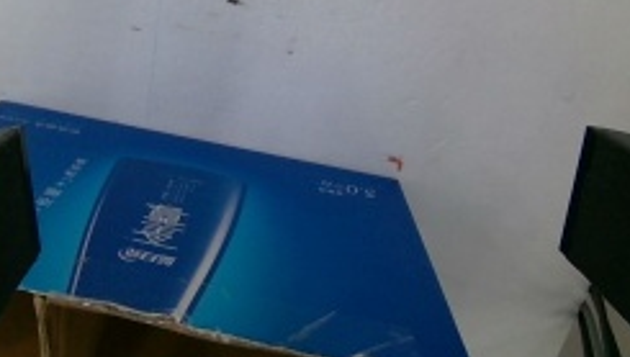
Q1. Which is closer to the camera if you compare the surface at (x=137, y=345) and the surface at (x=448, y=337)?
A) the surface at (x=448, y=337)
B) the surface at (x=137, y=345)
A1. A

Q2. Along the viewing direction, how far away is the surface at (x=119, y=62)?
A) 73.8 centimeters
B) 113.8 centimeters
C) 31.0 centimeters
D) 47.9 centimeters
A2. C

Q3. I'd like the distance from the camera to the surface at (x=389, y=127).
A) 33.7 centimeters
B) 60.5 centimeters
A3. A

Q4. Find the distance between the surface at (x=353, y=191) and the camera.
A) 7.2 centimeters
B) 31.7 centimeters
C) 11.9 centimeters
D) 19.4 centimeters
A4. B

Q5. How far does the surface at (x=137, y=345) sit from the surface at (x=119, y=62)?
A) 3.5 centimeters
B) 7.5 centimeters
C) 15.9 centimeters
A5. C

Q6. Check: the surface at (x=124, y=86) nearer than 41 centimeters to camera?
A) No
B) Yes
A6. B

Q7. Give the 3D distance separating the surface at (x=546, y=14) and the surface at (x=353, y=191).
A) 14.3 centimeters
B) 7.8 centimeters
A7. A

Q8. distance from the surface at (x=448, y=337) to the surface at (x=124, y=86)?
A) 43.4 centimeters
B) 21.9 centimeters
C) 86.0 centimeters
D) 170.2 centimeters
A8. B

